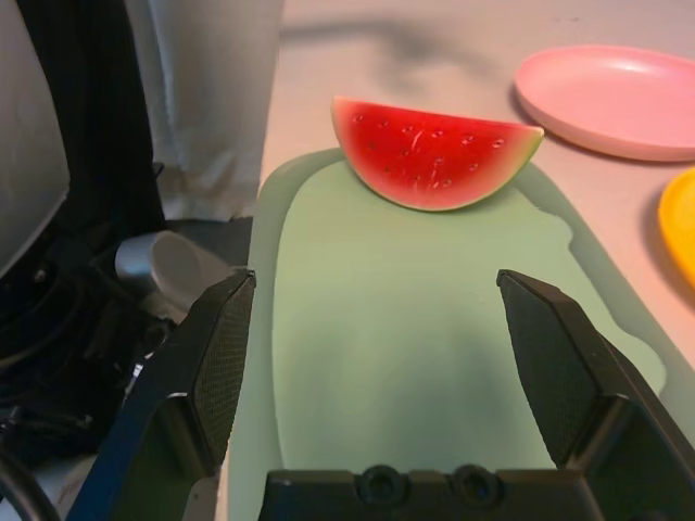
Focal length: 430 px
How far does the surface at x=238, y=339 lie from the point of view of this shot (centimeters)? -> 10.9
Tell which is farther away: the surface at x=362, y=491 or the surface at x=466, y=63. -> surface at x=466, y=63
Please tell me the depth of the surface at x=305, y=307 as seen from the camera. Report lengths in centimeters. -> 24.0
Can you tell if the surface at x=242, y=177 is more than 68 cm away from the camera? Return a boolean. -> true
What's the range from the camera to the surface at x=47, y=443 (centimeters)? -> 31.1
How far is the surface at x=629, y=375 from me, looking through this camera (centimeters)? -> 8.3
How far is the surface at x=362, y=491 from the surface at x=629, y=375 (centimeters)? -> 5.9
